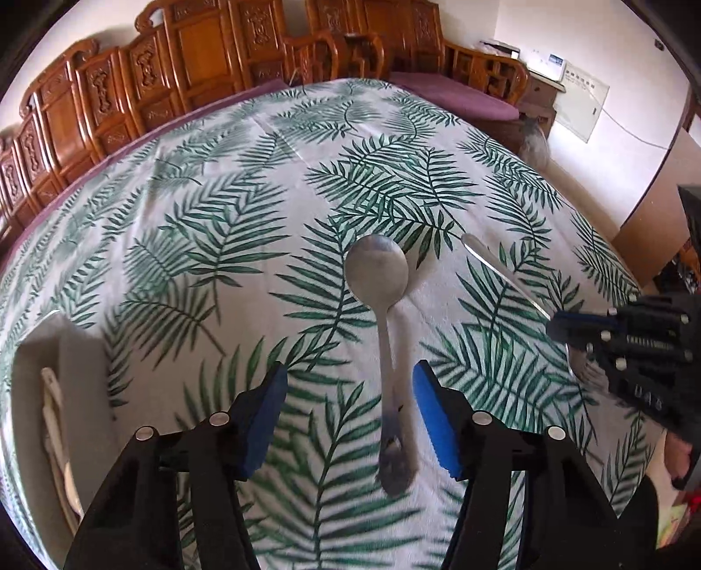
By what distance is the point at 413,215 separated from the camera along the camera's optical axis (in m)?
0.22

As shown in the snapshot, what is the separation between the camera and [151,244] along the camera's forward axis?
0.685 ft

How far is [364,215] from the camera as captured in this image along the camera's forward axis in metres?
0.22

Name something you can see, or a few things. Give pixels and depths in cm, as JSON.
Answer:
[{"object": "tablecloth", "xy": [219, 228], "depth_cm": 21.5}, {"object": "spoon", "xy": [380, 281], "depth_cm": 17.6}]

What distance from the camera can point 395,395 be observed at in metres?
0.15

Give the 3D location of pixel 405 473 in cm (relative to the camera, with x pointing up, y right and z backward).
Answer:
(-9.5, 3.0, -12.2)

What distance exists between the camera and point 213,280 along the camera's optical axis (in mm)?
187

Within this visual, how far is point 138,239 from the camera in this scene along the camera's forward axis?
8.41 inches

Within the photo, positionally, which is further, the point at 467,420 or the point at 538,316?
the point at 538,316

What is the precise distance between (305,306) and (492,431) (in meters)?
0.14

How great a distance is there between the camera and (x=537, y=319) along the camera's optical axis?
169 millimetres

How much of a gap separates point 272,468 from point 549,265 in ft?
0.88

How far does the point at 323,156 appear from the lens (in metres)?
0.27

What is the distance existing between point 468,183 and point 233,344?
0.882 feet

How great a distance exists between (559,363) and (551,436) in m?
0.13

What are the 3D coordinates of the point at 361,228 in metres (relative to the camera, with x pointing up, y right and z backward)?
(0.056, 0.009, -0.212)

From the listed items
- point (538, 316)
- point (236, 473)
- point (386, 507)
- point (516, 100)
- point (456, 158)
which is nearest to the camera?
point (236, 473)

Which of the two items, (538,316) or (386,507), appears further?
(538,316)
